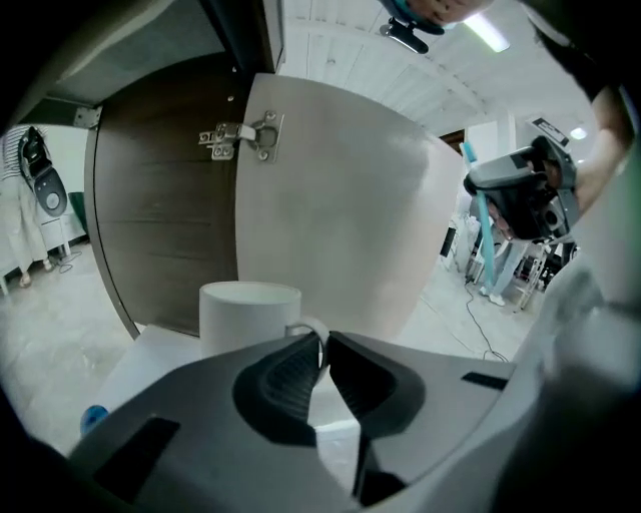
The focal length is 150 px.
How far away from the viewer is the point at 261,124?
5.19 inches

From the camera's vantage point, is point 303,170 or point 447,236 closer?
point 303,170

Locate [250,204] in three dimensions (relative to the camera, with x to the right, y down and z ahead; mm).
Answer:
(-85, -65, 169)

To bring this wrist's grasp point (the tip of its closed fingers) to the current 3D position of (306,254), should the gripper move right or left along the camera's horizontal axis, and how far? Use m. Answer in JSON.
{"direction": "left", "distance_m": 0.028}

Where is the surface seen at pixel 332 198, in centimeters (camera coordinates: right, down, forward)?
(1.4, -7.7, 18.7)

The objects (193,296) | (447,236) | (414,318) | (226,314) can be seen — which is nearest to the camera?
(226,314)

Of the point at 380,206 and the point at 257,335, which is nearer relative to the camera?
the point at 257,335

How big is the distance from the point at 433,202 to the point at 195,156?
0.377 meters

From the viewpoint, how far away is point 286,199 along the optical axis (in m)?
0.176

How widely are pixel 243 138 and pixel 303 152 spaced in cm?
7.1

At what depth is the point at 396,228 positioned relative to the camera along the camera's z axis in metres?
0.226

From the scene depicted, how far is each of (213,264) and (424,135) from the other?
0.384 m

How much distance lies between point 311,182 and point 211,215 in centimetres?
14.7

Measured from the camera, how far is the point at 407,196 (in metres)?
0.207

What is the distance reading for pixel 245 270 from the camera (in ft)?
0.662

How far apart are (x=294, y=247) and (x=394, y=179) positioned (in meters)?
0.173

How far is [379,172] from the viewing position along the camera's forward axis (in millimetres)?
184

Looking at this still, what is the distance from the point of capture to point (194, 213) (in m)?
0.177

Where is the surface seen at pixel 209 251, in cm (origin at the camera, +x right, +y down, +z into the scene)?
(-16.9, -0.9, 19.9)

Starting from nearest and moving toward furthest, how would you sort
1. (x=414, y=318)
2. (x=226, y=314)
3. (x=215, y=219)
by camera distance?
1. (x=226, y=314)
2. (x=215, y=219)
3. (x=414, y=318)

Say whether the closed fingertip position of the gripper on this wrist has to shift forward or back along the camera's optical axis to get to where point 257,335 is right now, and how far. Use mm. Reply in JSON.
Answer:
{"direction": "back", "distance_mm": 33}

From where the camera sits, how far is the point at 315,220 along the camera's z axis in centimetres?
19.5

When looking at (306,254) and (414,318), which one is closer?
(306,254)

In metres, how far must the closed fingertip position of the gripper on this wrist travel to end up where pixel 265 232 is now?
0.140

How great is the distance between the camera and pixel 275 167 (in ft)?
0.517

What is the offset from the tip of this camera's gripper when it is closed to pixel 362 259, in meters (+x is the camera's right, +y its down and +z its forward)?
(0.057, -0.052, 0.126)

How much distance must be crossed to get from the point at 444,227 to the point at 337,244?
8.90 inches
